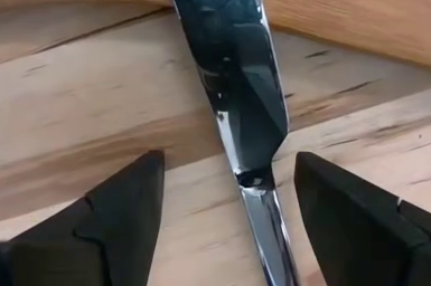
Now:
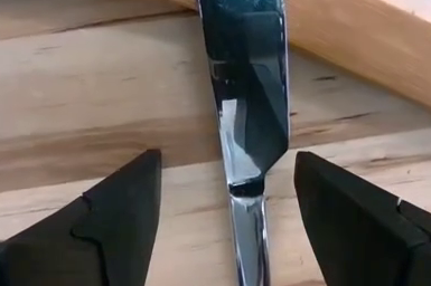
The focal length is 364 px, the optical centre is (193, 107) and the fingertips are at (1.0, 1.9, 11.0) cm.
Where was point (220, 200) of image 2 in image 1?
[231, 193]
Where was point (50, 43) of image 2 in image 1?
[37, 62]
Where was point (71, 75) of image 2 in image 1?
[61, 91]
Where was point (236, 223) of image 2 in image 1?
[251, 216]
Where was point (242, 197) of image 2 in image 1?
[253, 187]
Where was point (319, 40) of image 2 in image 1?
[301, 17]
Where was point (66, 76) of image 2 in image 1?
[57, 93]
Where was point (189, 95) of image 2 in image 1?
[181, 92]
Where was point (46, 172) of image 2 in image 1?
[55, 190]
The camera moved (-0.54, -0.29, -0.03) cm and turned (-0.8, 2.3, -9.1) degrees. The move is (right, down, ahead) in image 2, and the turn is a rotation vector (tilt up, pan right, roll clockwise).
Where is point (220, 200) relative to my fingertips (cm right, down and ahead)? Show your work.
Same point in image 1: (231, 193)
Lens distortion: small
Corrected for the turn = (231, 193) rotated by (0.8, -2.3, 9.1) degrees = (203, 191)
Disparity in x = 203 - 220 = -17 px
Pixels from centre = 203 - 193 = 10 px
Depth = (focal length * move right - pixels from centre * move ahead) / disparity = (364 * (-0.54) - 10 * (-0.03)) / (-17) = (-196.56 - (-0.3)) / (-17) = -196.26 / (-17) = 11.5 cm
Right of the camera = (x - centre x) * depth / focal length = (220 - 193) * 11.5 / 364 = 0.9 cm
Down from the camera = (y - centre y) * depth / focal length = (200 - 107) * 11.5 / 364 = 2.9 cm
Offset = (right, down, depth) - fingertips = (0.9, 2.9, 11.5) - (1.0, 1.9, 11.0) = (-0.1, 1.0, 0.5) cm
Would the fingertips close on that exact spot? maybe
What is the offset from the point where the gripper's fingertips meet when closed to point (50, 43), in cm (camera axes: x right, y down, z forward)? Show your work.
Same point in image 1: (37, 62)
Lens distortion: small
Corrected for the turn = (37, 62) rotated by (0.8, -2.3, 9.1) degrees = (29, 30)
Disparity in x = 29 - 50 = -21 px
Pixels from centre = 29 - 193 = -164 px
Depth = (focal length * move right - pixels from centre * move ahead) / disparity = (364 * (-0.54) - (-164) * (-0.03)) / (-21) = (-196.56 - 4.92) / (-21) = -201.48 / (-21) = 9.6 cm
Right of the camera = (x - centre x) * depth / focal length = (50 - 193) * 9.6 / 364 = -3.8 cm
Down from the camera = (y - centre y) * depth / focal length = (43 - 107) * 9.6 / 364 = -1.7 cm
Offset = (right, down, depth) - fingertips = (-3.8, -1.7, 9.6) - (1.0, 1.9, 11.0) = (-4.8, -3.6, -1.4) cm
Would the fingertips close on that exact spot? no
